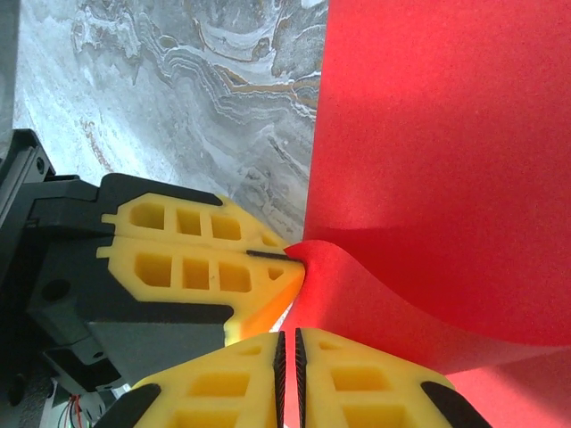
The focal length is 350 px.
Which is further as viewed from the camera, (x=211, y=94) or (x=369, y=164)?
(x=211, y=94)

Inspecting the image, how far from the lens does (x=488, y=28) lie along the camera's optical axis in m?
0.079

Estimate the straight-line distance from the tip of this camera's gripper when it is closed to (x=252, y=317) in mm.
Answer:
14

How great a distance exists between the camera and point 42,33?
0.286 metres

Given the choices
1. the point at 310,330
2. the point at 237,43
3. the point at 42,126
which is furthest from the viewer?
the point at 42,126

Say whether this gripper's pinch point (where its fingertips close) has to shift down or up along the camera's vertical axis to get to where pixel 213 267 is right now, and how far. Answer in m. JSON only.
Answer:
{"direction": "up", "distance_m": 0.019}

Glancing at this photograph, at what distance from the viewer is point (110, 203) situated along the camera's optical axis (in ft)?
0.339

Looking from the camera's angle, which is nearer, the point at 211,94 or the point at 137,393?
the point at 137,393

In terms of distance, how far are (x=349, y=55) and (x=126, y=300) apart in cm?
9.2

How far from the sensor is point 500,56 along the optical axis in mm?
78

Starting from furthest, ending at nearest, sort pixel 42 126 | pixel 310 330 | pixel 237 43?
pixel 42 126 → pixel 237 43 → pixel 310 330

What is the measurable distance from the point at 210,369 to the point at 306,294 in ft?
0.191

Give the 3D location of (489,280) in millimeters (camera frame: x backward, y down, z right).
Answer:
(-88, 17, 51)

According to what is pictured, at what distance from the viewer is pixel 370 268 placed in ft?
0.358

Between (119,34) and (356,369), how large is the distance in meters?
0.214

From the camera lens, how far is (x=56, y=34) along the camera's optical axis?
0.264m

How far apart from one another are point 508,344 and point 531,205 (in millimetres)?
36

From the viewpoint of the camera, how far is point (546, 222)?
78mm

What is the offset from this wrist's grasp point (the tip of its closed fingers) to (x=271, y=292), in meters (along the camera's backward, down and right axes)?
(-0.014, -0.012, -0.006)

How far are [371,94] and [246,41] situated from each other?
58 millimetres

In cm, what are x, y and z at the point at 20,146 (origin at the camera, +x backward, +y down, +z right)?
(-11.8, -2.3, -9.2)

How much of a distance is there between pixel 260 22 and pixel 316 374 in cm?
11.6

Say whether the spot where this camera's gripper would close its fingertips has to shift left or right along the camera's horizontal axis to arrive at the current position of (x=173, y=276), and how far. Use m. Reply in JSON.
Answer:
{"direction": "left", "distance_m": 0.032}

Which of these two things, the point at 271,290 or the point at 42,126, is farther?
the point at 42,126

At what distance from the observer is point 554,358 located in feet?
0.267

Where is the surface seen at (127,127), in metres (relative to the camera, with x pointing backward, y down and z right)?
(-0.210, -0.053, -0.097)

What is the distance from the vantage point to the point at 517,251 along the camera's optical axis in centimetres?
8.3
